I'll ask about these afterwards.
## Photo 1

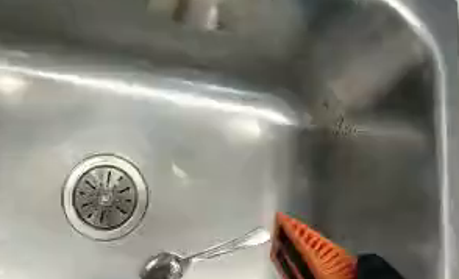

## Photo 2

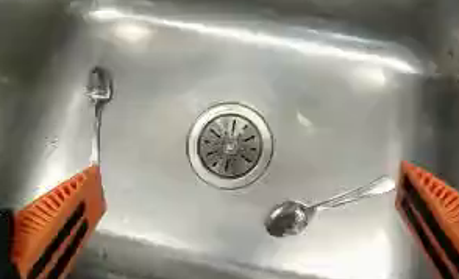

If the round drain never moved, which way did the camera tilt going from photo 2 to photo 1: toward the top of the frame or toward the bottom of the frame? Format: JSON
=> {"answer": "toward the top of the frame"}
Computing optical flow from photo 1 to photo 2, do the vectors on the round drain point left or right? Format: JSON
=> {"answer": "right"}
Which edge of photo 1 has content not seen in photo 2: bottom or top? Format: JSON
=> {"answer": "top"}
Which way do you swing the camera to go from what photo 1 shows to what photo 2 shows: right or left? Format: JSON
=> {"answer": "left"}
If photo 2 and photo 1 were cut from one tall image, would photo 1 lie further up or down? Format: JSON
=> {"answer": "up"}
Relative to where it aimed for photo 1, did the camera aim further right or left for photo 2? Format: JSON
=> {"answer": "left"}
